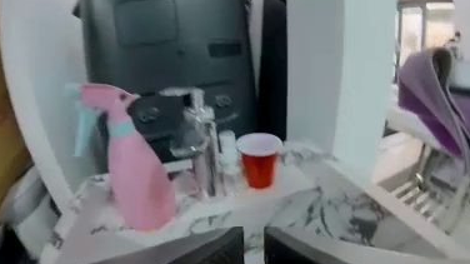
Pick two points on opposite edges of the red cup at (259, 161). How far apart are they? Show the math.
Actual size ~ 9.7 cm
Opposite edges: (259, 133), (259, 189)
Size in the image = 189 - 133 = 56 px
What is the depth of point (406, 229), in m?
0.17
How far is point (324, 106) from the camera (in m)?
0.46
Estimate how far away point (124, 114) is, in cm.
20.2
